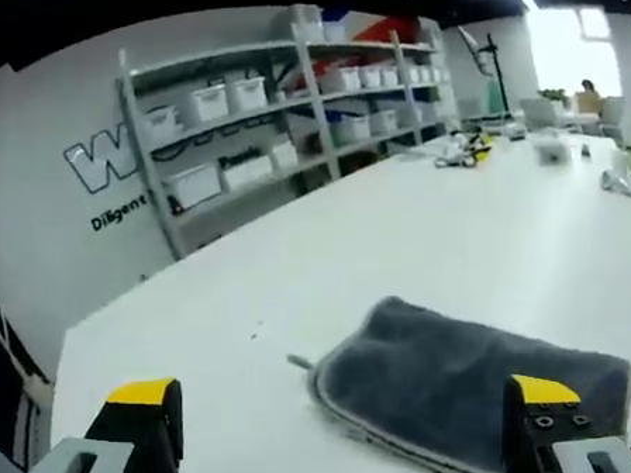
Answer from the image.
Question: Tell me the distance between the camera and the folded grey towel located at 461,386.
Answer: It's 23.8 cm away.

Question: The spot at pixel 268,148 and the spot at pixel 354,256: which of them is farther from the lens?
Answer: It would be the spot at pixel 268,148.

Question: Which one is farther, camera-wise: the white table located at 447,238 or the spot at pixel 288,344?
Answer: The white table located at 447,238 is the more distant one.

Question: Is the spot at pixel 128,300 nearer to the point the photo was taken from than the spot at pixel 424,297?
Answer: nope

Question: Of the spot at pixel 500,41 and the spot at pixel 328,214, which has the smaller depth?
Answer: The spot at pixel 328,214 is closest.

